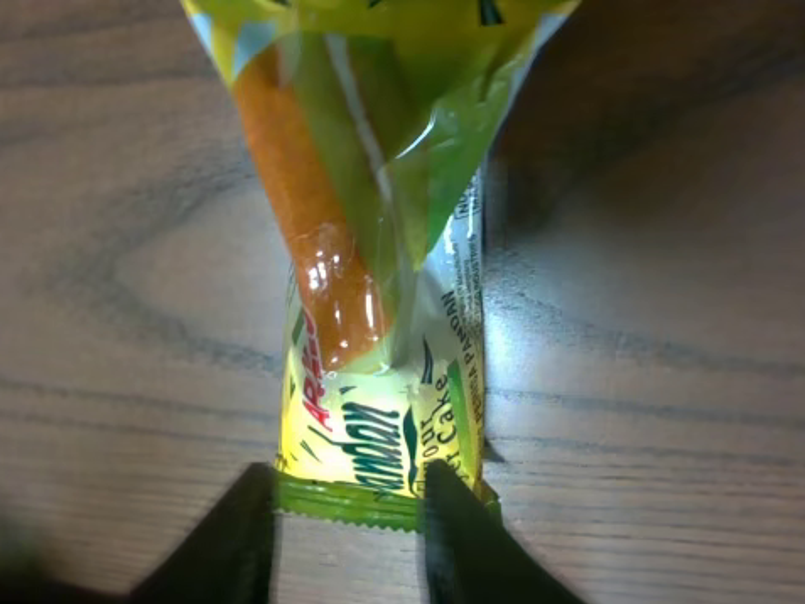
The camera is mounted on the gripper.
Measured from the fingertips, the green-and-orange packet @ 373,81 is seven centimetres away.
